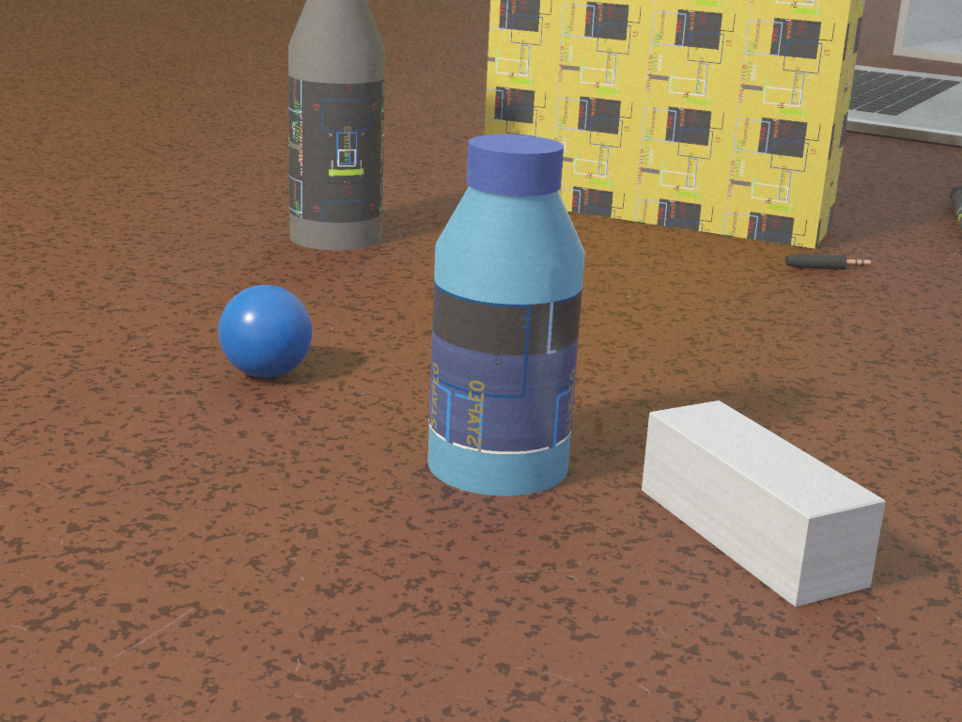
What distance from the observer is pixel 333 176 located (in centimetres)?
66.0

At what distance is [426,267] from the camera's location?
65.3 cm

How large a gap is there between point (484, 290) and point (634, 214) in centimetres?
37.9

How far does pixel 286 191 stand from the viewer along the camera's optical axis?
2.593ft

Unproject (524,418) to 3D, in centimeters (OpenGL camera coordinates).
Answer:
(1.4, -1.8, -40.9)

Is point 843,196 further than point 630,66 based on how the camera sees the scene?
Yes

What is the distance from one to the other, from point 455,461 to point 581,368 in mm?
125

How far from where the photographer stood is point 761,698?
320mm

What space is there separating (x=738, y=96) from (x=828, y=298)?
0.462ft

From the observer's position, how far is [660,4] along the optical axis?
71.2cm

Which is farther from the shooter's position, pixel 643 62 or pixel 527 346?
pixel 643 62

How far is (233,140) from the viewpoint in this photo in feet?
3.038

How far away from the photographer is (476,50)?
4.780ft

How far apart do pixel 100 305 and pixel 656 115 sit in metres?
0.334

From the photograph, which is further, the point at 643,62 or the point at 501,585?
the point at 643,62

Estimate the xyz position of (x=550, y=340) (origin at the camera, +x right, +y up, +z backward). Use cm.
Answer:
(2.2, 0.6, -40.3)

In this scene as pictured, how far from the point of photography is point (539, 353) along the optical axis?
402 mm
